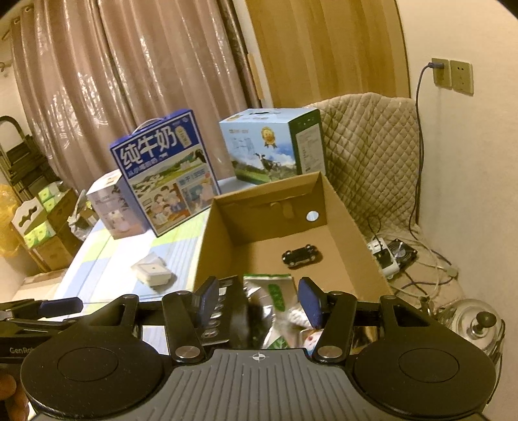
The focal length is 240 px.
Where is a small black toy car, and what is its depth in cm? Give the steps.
Location: (302, 254)
Endpoints: (283, 262), (318, 250)
Size in the image = √((318 − 283)² + (262 − 250)²) = 37 px
Actual size ≈ 6.8 cm
Depth = focal length × actual size ÷ size in the image = 240 × 6.8 ÷ 37 = 44.1 cm
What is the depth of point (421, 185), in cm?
75.6
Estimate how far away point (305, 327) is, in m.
0.281
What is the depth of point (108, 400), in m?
0.034
